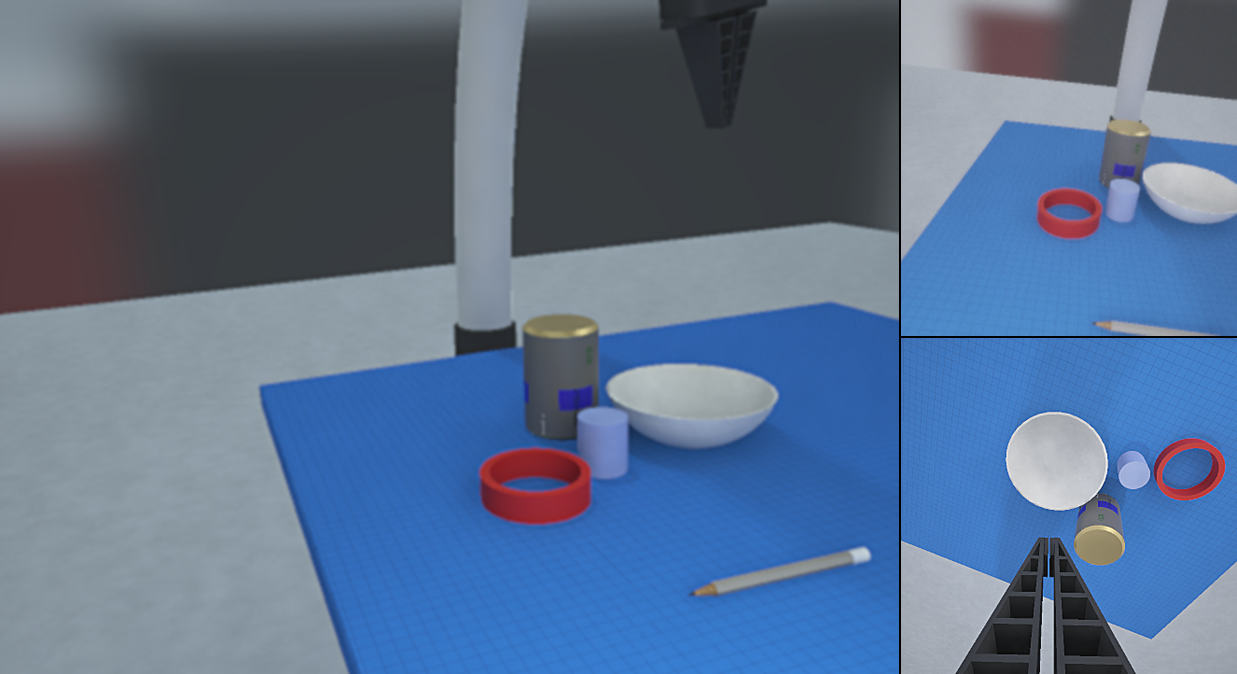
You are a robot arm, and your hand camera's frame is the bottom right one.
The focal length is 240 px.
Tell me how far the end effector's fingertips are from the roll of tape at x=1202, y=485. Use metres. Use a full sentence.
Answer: The Euclidean distance from the gripper fingertips to the roll of tape at x=1202, y=485 is 0.347 m.
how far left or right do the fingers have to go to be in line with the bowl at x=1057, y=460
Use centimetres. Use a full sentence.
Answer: I need to move sideways to line up with the bowl at x=1057, y=460, and the move is 1.1 cm right.
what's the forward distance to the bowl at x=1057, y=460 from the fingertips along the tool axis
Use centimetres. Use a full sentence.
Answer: The bowl at x=1057, y=460 lies ahead of the gripper tips, along the gripper axis, by 29.0 cm.
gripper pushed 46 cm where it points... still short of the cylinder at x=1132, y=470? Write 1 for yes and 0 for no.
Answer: 0
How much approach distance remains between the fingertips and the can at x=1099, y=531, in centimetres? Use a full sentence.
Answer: To be level with the can at x=1099, y=531, the gripper must still advance 17.5 cm.
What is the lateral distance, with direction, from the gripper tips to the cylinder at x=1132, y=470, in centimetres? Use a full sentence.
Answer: Compared with the fingertips, the cylinder at x=1132, y=470 sits off to the side by 11.8 cm right.
